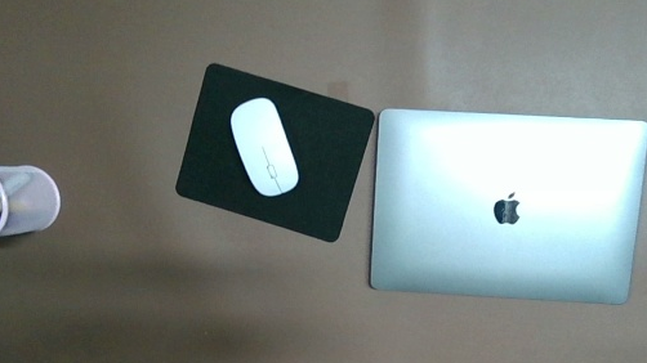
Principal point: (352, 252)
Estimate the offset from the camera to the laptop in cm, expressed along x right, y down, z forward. (16.9, -5.5, 57.7)
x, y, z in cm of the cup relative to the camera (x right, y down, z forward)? (-37.7, -5.6, 58.3)
